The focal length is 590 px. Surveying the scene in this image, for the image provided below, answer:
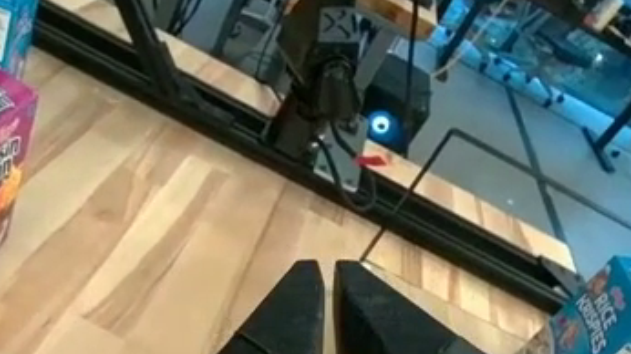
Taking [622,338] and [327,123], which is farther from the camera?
[327,123]

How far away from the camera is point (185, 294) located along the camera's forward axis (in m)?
0.439

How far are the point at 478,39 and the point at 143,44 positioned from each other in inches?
159.43

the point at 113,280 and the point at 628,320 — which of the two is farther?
the point at 113,280

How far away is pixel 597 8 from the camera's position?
3673 millimetres

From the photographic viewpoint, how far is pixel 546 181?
342.9 centimetres

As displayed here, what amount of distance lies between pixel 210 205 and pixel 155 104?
0.493ft

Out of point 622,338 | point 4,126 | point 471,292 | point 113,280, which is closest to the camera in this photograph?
point 4,126

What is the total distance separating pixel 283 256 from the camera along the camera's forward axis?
20.86 inches

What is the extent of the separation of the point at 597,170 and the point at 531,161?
2.483 ft

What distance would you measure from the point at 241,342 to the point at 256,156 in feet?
1.846

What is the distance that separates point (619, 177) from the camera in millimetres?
4222

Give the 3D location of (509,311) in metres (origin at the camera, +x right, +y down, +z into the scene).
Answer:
(0.203, 0.141, 0.632)

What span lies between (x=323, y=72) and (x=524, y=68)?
13.469ft

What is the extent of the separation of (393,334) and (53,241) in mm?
399

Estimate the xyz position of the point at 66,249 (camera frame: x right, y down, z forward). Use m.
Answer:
(-0.180, 0.052, 0.419)

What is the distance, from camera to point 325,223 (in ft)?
1.979

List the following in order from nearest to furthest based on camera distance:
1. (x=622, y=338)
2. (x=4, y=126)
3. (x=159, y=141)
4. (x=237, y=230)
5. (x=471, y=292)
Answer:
(x=4, y=126), (x=622, y=338), (x=237, y=230), (x=159, y=141), (x=471, y=292)

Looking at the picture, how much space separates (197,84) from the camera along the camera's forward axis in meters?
0.676

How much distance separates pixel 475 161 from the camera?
3.288m

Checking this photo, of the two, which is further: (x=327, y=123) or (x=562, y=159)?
(x=562, y=159)

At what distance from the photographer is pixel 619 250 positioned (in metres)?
3.220

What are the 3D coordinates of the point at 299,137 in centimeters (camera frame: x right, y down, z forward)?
(-1.7, -4.1, 62.9)
